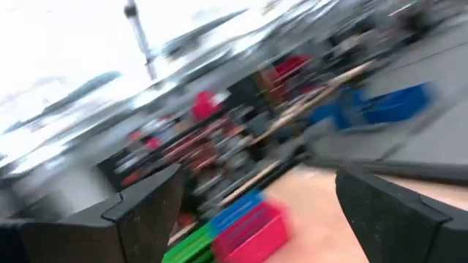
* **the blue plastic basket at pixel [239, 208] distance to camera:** 602 millimeters.
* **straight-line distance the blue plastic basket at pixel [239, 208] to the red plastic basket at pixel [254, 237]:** 172 millimeters.
